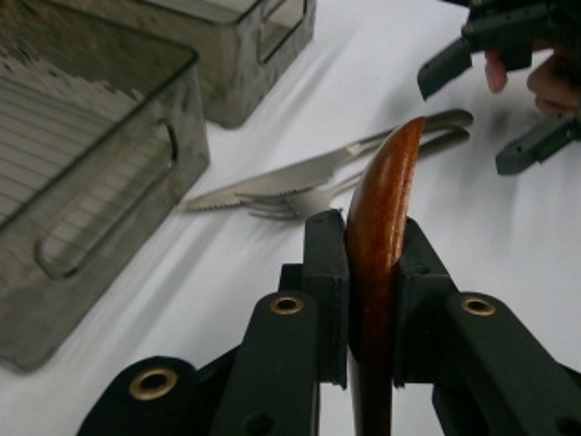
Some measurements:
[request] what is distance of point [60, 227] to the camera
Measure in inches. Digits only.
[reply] 6.6
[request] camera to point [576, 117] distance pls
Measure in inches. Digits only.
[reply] 7.5
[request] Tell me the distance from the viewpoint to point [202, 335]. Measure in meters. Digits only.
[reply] 0.197
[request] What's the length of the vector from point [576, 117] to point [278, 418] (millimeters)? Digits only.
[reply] 218
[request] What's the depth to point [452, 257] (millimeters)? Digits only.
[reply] 229
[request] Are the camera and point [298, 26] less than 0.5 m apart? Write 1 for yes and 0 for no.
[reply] 1
